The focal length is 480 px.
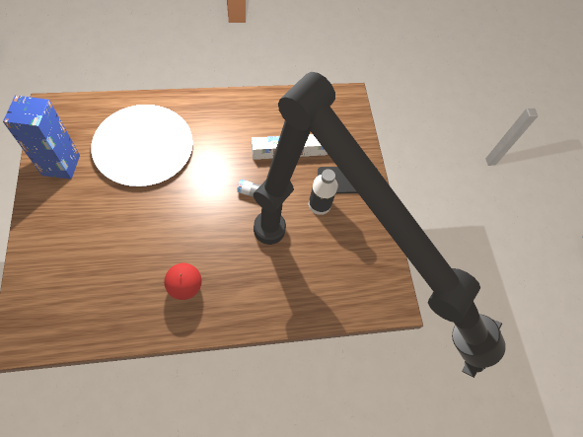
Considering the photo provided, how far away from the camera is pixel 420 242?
0.70 m

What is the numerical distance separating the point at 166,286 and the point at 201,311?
0.10 metres

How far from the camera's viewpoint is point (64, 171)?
111.4 centimetres

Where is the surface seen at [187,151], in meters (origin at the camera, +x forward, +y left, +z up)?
(1.195, 0.261, 0.169)

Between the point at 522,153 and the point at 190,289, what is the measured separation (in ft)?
6.93

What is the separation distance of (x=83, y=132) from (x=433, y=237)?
1.59m

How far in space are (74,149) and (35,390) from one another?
3.687 feet

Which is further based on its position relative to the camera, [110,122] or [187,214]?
[110,122]

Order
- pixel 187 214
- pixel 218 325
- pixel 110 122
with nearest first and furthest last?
1. pixel 218 325
2. pixel 187 214
3. pixel 110 122

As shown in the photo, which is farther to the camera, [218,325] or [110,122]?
[110,122]

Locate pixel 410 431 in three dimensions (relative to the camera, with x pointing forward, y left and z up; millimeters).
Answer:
(1839, -459, -820)

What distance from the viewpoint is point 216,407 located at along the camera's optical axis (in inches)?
71.50

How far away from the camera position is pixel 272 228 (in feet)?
3.52

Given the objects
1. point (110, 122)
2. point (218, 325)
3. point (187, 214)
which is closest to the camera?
point (218, 325)

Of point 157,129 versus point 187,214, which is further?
point 157,129

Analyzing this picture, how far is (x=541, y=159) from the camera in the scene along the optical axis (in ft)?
8.12

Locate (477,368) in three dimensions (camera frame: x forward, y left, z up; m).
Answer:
(0.844, -0.330, -0.265)

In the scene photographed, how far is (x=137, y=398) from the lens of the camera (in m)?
1.81

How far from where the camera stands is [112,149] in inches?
46.80

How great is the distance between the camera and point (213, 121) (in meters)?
1.26

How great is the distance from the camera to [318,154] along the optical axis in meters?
1.23

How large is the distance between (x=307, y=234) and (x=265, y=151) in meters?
0.24

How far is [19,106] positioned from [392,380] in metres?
1.61
